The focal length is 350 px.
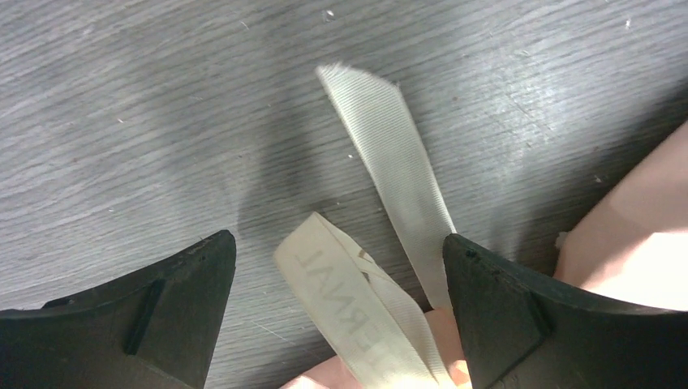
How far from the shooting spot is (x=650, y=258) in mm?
101

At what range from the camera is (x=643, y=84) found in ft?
0.409

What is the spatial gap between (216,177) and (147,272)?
0.195 ft

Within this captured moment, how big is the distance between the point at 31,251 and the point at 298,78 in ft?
0.520

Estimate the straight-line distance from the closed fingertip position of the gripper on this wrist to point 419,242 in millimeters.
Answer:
35

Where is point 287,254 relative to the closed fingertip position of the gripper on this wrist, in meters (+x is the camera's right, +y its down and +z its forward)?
(-0.020, 0.005, -0.012)

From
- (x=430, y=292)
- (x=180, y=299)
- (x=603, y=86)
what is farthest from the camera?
(x=430, y=292)

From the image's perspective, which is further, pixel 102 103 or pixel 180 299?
pixel 102 103

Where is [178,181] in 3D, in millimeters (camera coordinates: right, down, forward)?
(-72, -7, 151)

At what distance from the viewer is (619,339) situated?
5.4cm

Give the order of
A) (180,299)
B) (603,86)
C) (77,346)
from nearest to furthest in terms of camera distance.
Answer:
(77,346), (180,299), (603,86)

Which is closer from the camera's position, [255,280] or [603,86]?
[603,86]

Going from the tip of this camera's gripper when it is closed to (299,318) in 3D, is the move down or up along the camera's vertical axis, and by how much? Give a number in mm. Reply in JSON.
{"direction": "down", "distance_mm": 42}

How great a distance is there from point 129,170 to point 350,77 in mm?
103

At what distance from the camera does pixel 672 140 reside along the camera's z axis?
0.114 m

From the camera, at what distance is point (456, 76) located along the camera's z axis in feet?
0.422

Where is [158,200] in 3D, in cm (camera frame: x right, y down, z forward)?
(-8.2, 0.2, 15.5)

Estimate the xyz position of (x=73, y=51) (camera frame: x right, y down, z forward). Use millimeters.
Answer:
(-105, -57, 135)

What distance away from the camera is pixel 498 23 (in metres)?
0.122

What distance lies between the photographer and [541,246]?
14.9cm

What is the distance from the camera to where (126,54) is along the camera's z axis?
0.441 ft

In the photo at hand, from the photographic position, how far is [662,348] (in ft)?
0.163

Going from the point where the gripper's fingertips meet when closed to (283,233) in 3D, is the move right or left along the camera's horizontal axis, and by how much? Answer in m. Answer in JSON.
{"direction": "left", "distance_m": 0.024}

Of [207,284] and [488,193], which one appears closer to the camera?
[207,284]

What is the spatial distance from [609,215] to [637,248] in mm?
19

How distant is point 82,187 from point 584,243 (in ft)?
0.677

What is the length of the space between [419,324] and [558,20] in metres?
0.122
